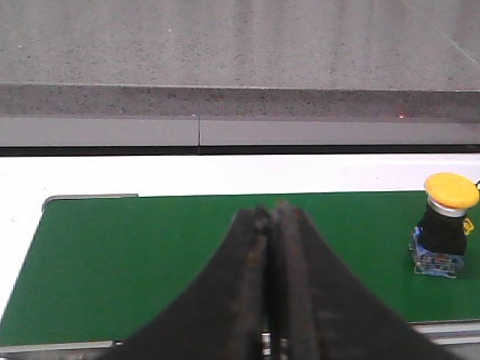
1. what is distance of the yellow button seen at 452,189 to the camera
That's 0.386 m.
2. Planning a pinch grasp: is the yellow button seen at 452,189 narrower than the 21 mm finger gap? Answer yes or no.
no
